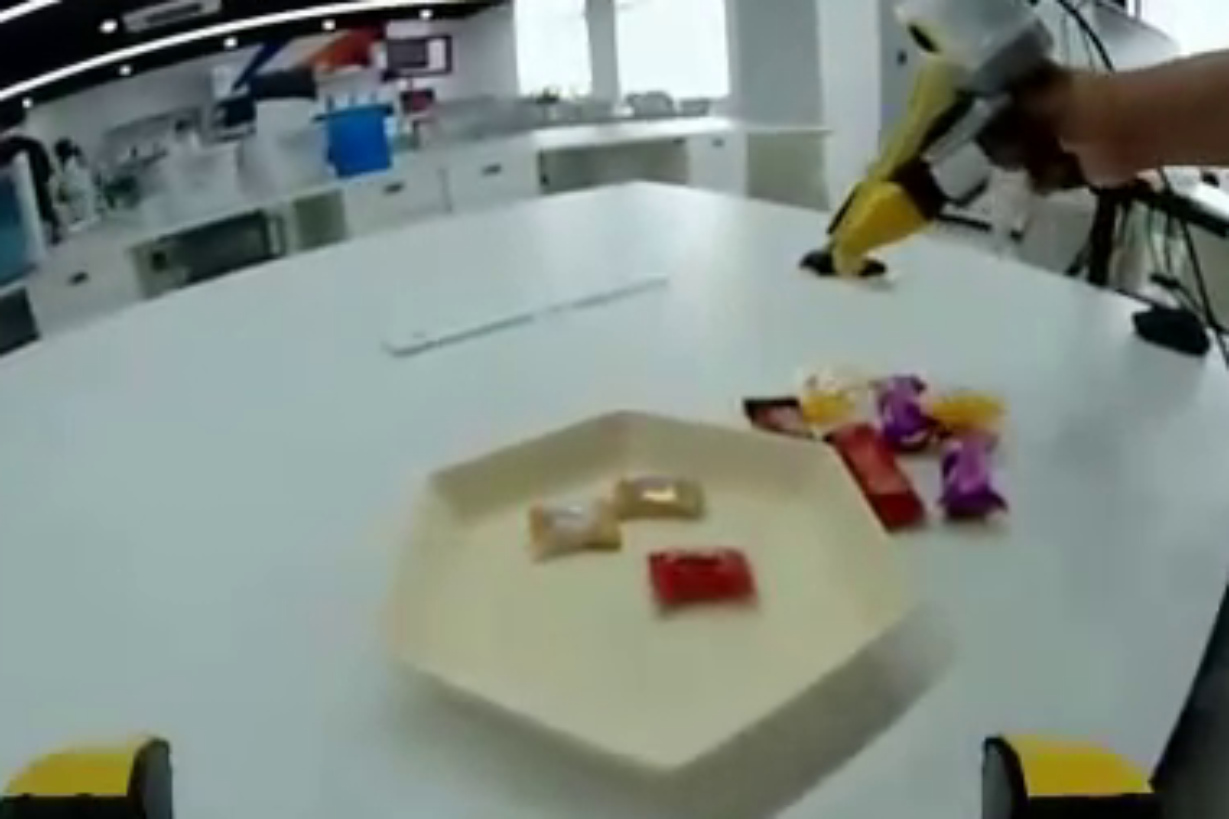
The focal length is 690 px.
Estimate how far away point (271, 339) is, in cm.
65.5
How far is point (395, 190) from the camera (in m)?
2.325
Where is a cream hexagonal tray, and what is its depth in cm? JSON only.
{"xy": [560, 645], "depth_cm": 26.1}
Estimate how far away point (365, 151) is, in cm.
235.4
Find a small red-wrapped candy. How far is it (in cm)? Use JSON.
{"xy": [684, 573], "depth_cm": 28.0}
